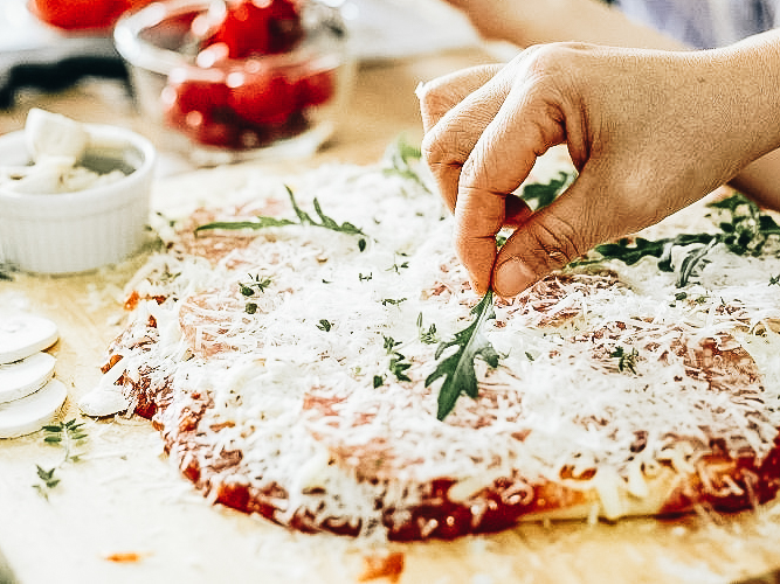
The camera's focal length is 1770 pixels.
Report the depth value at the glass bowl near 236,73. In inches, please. approx. 33.3 in
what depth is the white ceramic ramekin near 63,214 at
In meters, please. approx. 0.737 m
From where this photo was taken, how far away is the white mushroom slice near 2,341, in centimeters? approx. 69.2 cm
